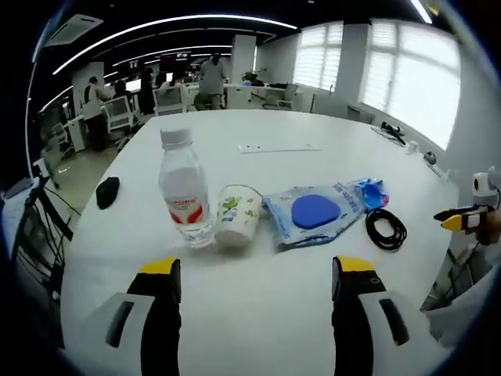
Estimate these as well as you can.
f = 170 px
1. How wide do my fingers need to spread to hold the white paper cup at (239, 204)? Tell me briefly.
It measures about 5.9 centimetres.
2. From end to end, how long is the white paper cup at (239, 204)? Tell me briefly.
Somewhere around 9.0 centimetres.
